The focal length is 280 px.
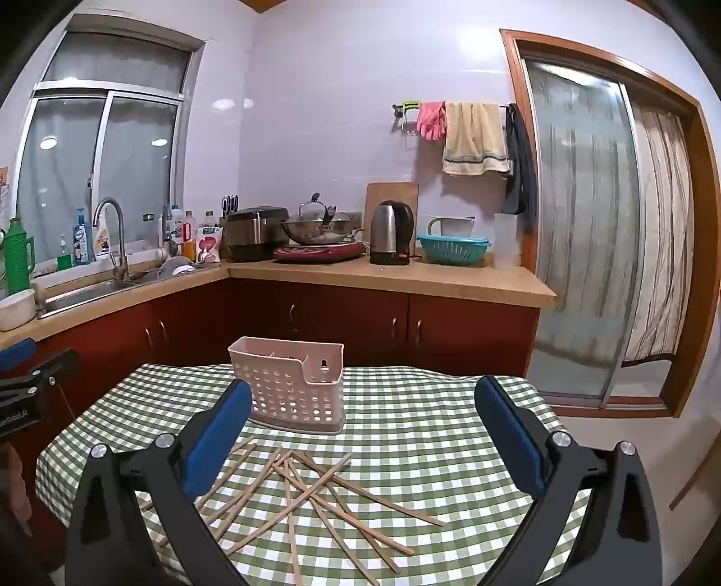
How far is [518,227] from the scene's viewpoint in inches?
40.07

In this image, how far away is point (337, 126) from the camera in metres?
1.262

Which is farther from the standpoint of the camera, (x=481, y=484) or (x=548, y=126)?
(x=548, y=126)

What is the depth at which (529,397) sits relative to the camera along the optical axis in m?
0.491

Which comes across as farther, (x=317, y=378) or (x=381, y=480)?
(x=317, y=378)

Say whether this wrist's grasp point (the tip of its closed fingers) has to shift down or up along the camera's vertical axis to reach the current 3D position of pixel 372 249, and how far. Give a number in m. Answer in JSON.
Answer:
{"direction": "up", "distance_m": 0.238}

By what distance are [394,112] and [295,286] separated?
3.275 feet

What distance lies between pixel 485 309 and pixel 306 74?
5.412ft

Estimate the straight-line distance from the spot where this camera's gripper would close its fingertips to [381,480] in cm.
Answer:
29.3

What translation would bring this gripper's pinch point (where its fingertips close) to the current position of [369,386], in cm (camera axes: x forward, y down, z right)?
(44.4, 14.0, 1.4)

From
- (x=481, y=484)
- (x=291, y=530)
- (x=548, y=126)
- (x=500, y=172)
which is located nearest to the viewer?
(x=291, y=530)

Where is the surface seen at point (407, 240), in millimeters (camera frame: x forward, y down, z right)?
(919, -217, 152)

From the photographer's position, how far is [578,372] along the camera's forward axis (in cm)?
125.6

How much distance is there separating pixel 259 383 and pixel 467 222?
0.925 metres

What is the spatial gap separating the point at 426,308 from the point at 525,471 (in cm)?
70.0

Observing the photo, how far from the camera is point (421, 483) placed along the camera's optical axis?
32.0 centimetres

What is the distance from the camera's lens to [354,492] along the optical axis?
310 mm

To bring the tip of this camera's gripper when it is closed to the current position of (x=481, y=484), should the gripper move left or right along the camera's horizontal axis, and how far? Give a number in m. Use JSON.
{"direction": "right", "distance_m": 0.166}

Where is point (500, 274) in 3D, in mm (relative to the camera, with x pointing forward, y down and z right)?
(843, -100, 462)

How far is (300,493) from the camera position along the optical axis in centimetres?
30.3

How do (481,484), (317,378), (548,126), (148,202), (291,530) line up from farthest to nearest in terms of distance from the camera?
1. (148,202)
2. (548,126)
3. (317,378)
4. (481,484)
5. (291,530)

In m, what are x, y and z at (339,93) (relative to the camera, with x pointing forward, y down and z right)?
(1.197, -1.163, -0.129)

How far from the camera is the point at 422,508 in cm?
27.9

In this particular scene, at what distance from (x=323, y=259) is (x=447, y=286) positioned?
1.576ft

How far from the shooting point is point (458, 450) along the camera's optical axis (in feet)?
1.238

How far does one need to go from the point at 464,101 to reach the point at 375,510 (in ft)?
4.584

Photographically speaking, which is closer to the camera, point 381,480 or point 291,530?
point 291,530
